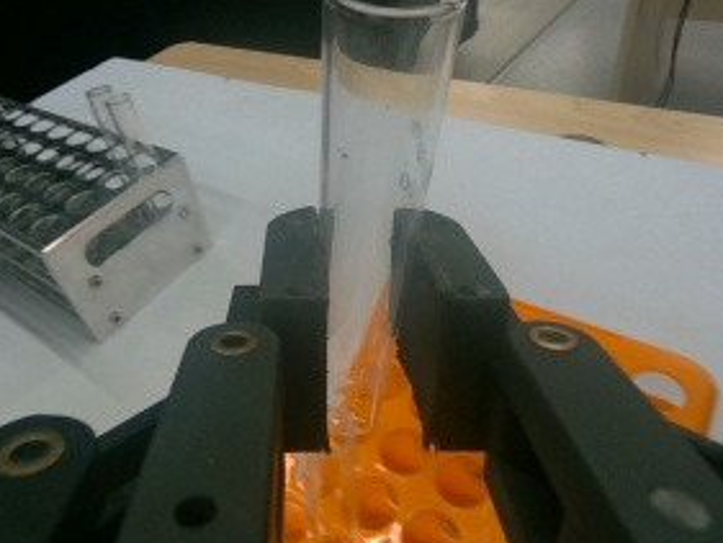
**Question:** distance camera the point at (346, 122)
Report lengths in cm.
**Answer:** About 7.1 cm.

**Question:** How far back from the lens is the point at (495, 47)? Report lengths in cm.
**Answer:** About 213.0 cm.

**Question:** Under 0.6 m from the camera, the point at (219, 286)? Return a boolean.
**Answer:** True

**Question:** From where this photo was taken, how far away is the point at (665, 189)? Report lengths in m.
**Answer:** About 0.369 m.

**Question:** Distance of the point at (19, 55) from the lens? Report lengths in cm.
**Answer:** About 78.5 cm.

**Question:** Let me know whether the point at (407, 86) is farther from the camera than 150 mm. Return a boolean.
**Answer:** False

